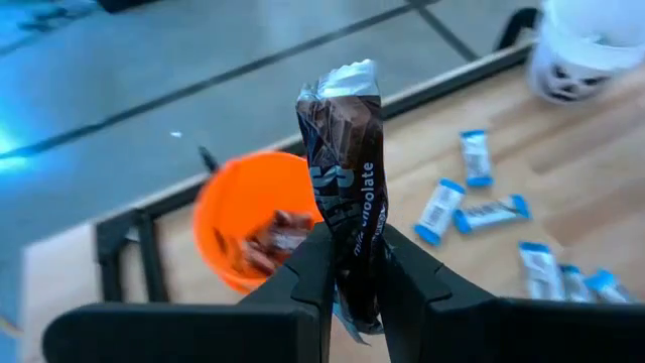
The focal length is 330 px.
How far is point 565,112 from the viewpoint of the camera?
492mm

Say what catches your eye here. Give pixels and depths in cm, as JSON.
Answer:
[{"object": "dark brown candy bar", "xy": [348, 175], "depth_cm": 8.3}]

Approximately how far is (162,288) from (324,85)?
0.412 meters

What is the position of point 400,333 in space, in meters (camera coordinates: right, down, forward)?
(0.017, 0.034, 0.074)

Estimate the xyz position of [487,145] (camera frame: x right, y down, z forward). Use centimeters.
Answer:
(23.9, -5.7, 47.8)

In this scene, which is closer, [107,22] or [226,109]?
[226,109]

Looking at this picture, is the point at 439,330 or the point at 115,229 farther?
the point at 115,229

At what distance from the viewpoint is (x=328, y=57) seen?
1882mm

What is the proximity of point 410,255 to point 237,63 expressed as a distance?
6.808 feet

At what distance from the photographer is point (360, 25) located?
78.74 inches

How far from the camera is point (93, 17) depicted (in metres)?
2.353

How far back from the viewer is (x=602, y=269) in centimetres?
37.8

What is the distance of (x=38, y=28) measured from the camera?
2.350 m

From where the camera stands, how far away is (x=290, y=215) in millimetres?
435

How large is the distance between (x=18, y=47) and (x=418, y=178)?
303.7cm

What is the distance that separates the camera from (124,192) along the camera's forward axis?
5.144 ft

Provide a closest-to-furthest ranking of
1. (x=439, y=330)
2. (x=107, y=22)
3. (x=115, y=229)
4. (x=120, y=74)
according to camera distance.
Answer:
(x=439, y=330) → (x=115, y=229) → (x=120, y=74) → (x=107, y=22)
